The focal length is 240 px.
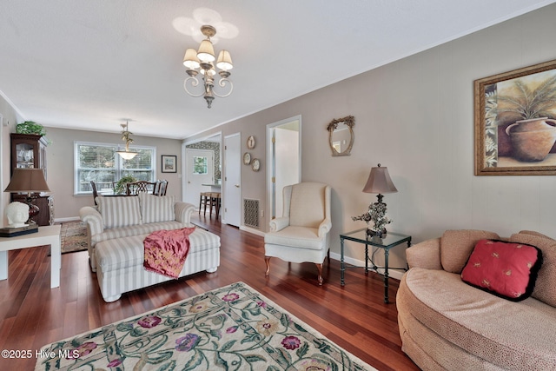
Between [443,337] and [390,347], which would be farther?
[390,347]

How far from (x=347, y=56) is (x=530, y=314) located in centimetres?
251

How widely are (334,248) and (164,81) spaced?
10.5 feet

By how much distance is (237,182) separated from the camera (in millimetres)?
5332

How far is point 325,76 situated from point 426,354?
293 cm

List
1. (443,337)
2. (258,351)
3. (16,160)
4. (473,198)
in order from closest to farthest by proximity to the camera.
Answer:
(443,337) < (258,351) < (473,198) < (16,160)

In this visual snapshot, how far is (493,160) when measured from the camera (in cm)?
205

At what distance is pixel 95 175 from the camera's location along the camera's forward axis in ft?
21.9

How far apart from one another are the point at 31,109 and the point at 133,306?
190 inches

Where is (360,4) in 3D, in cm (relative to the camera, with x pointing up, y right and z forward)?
(133, 61, 180)

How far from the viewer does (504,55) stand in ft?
6.55

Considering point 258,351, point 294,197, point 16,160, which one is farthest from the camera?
point 16,160

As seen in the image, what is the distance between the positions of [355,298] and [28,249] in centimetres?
486

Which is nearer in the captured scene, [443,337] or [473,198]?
[443,337]

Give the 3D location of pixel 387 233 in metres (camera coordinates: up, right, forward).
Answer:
(-0.51, 1.18, 2.63)

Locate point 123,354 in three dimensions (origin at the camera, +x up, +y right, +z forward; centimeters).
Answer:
(-106, -97, 154)

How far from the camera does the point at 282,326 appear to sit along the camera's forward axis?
1.83 metres

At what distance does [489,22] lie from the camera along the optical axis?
6.62 ft

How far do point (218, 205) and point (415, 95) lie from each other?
532 cm

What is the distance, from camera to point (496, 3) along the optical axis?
1812 mm

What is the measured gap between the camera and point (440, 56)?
7.66 ft

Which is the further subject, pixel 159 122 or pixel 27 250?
pixel 159 122

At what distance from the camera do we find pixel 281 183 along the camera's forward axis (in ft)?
15.0
